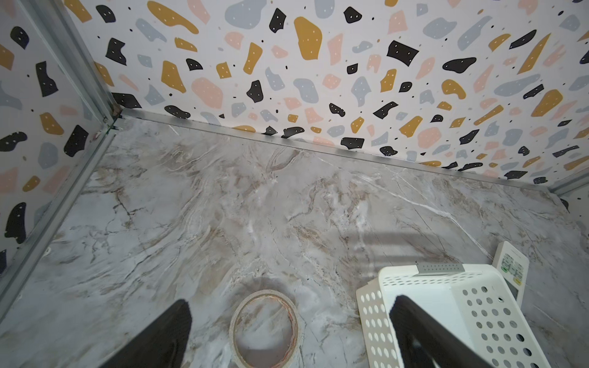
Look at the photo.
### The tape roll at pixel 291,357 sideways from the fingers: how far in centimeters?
0.3 to the right

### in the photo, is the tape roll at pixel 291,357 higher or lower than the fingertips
lower

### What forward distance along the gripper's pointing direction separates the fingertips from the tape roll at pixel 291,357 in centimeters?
8.0

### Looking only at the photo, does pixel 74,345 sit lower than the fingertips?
yes

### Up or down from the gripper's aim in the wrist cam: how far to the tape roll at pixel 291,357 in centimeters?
19.4 down

